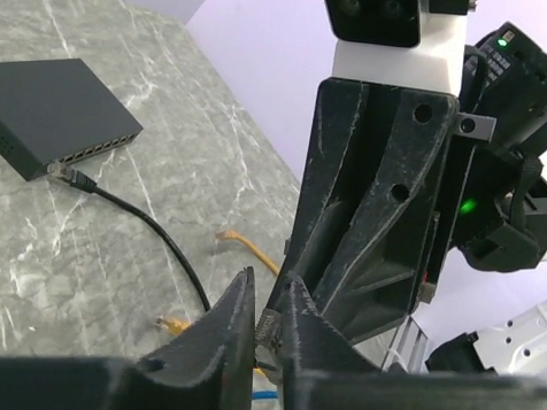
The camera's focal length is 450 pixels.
<question>Need depth of point (302, 356) from the camera.
a) 4.0 cm
b) 7.8 cm
c) 2.1 cm</question>
<answer>b</answer>
<question>Report the depth difference of point (214, 227) with respect to point (417, 247).
a) 34.3 cm
b) 69.0 cm</question>
<answer>a</answer>
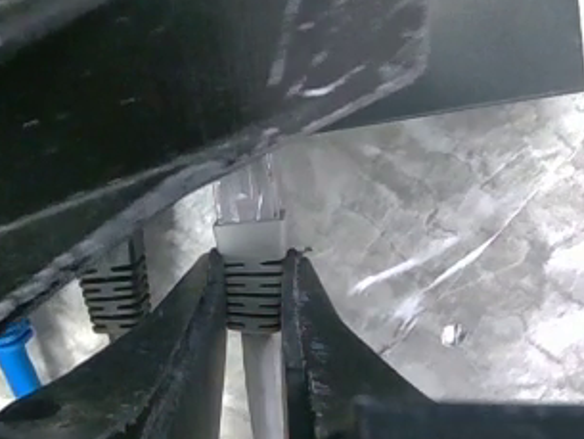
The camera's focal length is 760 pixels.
<question>Need depth of point (504, 229) from the camera.
a) 5.4 cm
b) 10.8 cm
c) 7.6 cm
d) 15.4 cm</question>
<answer>d</answer>
<question>Report the depth difference of point (278, 169) with respect to point (62, 204).
a) 8.4 cm
b) 1.9 cm
c) 3.1 cm
d) 5.1 cm</question>
<answer>a</answer>
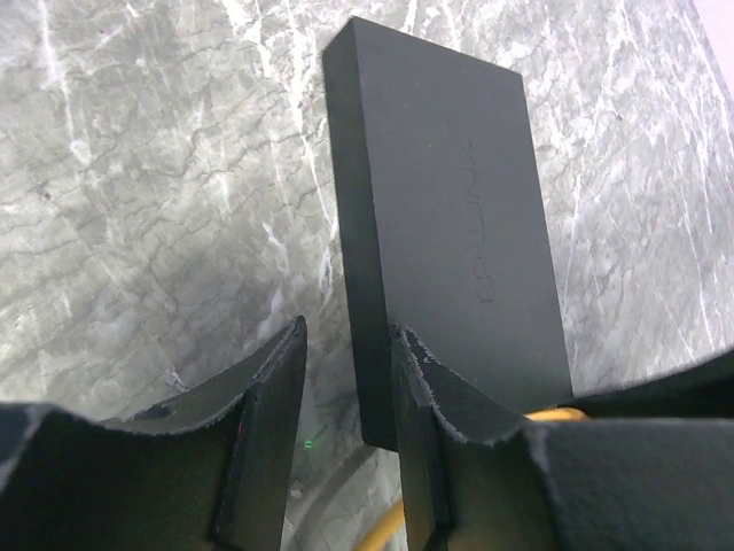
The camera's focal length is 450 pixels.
<question>Need depth of point (29, 367) from the camera.
a) 11.8 cm
b) 3.4 cm
c) 7.8 cm
d) 5.2 cm</question>
<answer>a</answer>
<question>Report the depth difference of point (622, 29) with respect to point (379, 155).
a) 18.9 cm
b) 12.1 cm</question>
<answer>a</answer>
